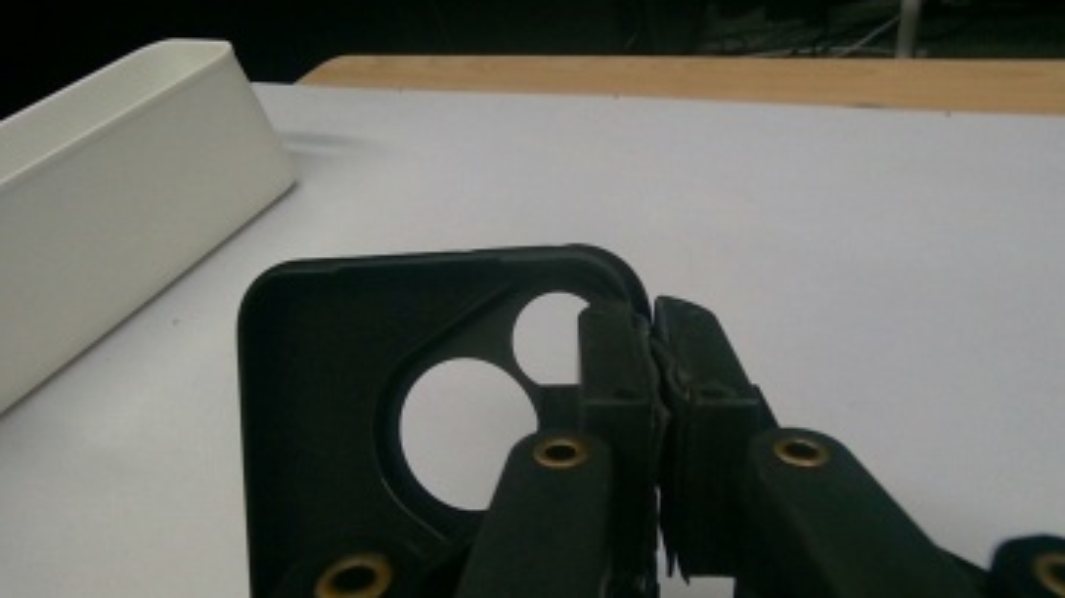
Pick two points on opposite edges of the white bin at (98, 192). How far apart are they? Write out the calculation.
Actual size ≈ 13.0 cm
Opposite edges: (4, 121), (145, 304)
Apparent size = √((145 - 4)² + (304 - 121)²) = 231 px
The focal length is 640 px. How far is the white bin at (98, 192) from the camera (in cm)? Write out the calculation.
Depth = focal length · actual size / apparent size = 640 · 13.0 / 231 = 36.0 cm
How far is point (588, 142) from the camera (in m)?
0.397
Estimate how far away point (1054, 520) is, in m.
0.186
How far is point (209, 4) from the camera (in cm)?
105.5
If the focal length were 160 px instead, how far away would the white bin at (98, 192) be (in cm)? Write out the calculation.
Depth = focal length · actual size / apparent size = 160 · 13.0 / 231 = 9.0 cm
